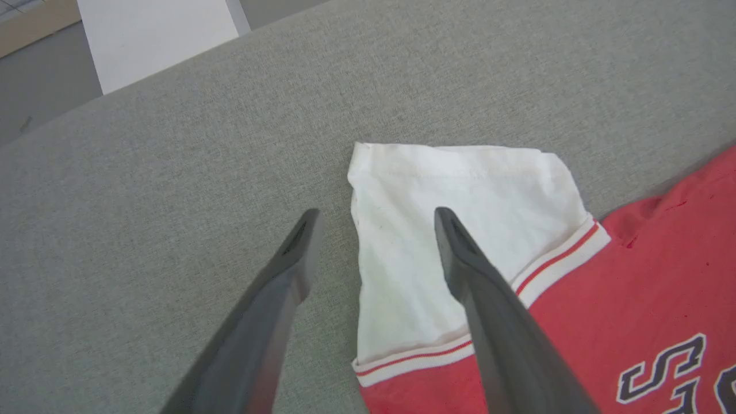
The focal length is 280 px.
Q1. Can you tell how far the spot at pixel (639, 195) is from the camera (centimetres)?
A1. Roughly 17.3 centimetres.

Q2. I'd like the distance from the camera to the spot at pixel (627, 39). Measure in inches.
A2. About 7.4 inches.

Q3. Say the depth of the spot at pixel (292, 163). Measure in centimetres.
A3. Looks like 17.6 centimetres.

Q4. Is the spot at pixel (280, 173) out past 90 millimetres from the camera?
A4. yep

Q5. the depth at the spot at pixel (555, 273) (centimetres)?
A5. Maybe 16.3 centimetres.

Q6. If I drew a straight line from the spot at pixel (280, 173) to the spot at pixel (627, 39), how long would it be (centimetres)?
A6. Around 25.7 centimetres, point to point.

